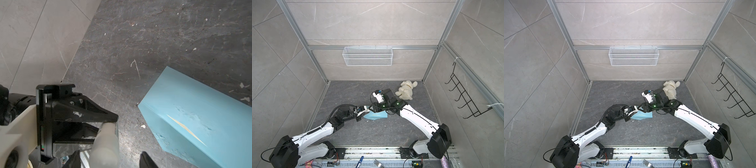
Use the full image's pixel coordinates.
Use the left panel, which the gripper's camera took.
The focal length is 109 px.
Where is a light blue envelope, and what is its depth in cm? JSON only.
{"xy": [206, 127], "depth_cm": 22.1}
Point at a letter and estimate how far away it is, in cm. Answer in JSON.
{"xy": [185, 129], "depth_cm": 24.0}
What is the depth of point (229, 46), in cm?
22.6
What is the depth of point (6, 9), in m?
0.423
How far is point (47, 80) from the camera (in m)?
0.644
